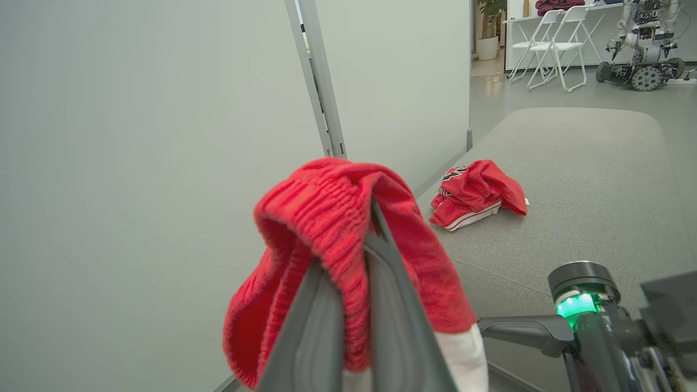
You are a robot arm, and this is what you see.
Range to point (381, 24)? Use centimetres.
About 83.9 cm.
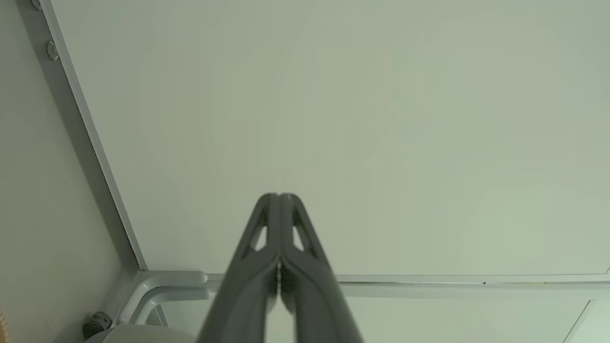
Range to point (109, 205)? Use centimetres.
About 86.7 cm.
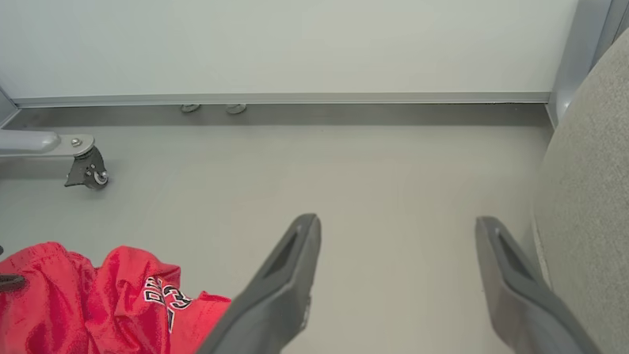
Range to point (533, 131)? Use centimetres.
About 60.4 cm.
